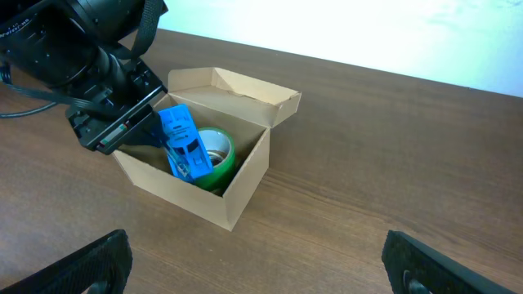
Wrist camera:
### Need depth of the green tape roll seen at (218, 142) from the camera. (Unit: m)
0.431 m

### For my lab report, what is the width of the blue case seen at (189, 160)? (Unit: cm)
4.7 cm

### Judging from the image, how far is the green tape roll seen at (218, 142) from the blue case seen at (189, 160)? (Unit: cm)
7.2 cm

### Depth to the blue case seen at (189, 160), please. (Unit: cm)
37.2 cm

